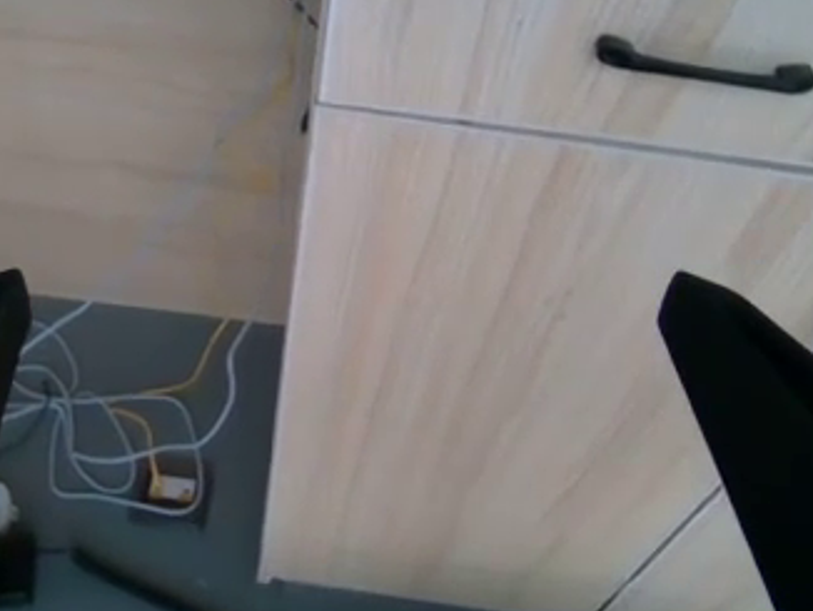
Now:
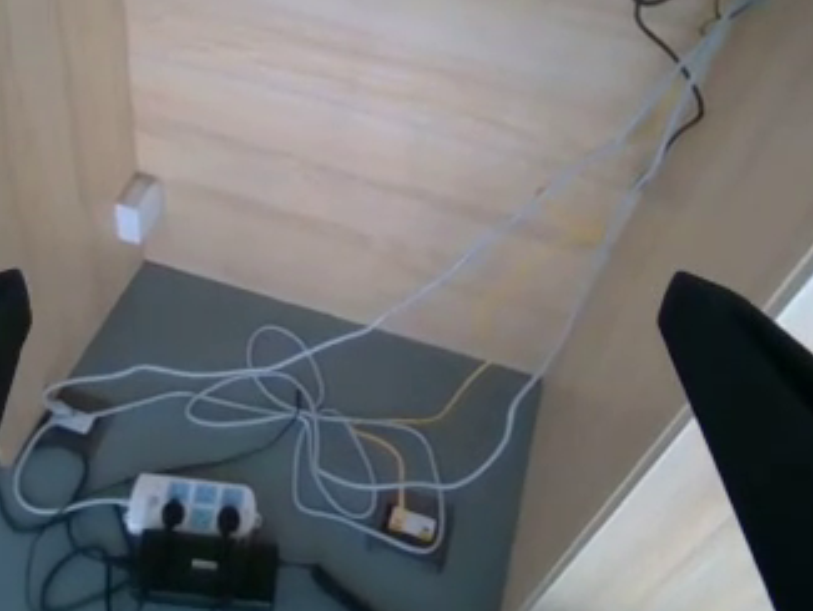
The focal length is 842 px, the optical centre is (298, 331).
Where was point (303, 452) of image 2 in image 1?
[58, 439]
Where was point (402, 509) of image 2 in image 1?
[160, 476]
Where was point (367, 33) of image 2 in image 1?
[18, 12]
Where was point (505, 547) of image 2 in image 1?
[263, 495]
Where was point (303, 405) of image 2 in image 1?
[54, 392]
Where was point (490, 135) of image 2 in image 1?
[165, 98]
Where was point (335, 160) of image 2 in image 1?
[33, 145]
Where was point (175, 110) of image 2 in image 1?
out of view
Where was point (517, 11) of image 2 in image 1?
out of view
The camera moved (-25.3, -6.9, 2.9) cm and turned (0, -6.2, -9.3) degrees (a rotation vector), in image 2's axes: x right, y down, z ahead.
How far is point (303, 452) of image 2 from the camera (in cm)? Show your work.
Same point in image 1: (58, 439)
Lens distortion: small
With the camera's turn undone = (58, 439) rotated by (0, 6.2, 9.3) degrees = (140, 404)
Parallax in x = 140 − 303 = -163 px
Pixels from centre = 140 − 298 = -158 px
Depth = (focal length × move right − pixels from centre × move ahead) / parallax = (842 × (-25.3) − (-158) × 2.9) / (-163) = (-21302.6 − (-458.2)) / (-163) = -20844.4 / (-163) = 127.9 cm
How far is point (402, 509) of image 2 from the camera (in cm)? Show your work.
Same point in image 1: (160, 476)
Lens distortion: small
With the camera's turn undone = (160, 476) rotated by (0, 6.2, 9.3) degrees = (231, 458)
Parallax in x = 231 − 402 = -171 px
Pixels from centre = 231 − 298 = -67 px
Depth = (focal length × move right − pixels from centre × move ahead) / parallax = (842 × (-25.3) − (-67) × 2.9) / (-171) = (-21302.6 − (-194.3)) / (-171) = -21108.3 / (-171) = 123.4 cm
